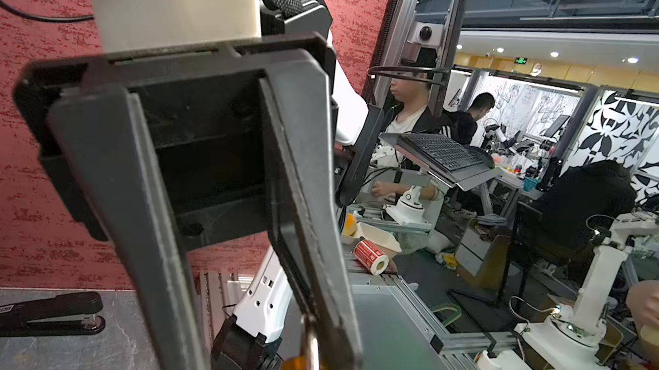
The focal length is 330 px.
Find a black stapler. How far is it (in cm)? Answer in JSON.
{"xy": [63, 315], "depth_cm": 53.0}
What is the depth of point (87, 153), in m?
0.08
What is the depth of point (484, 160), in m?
0.85
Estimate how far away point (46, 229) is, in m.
0.62
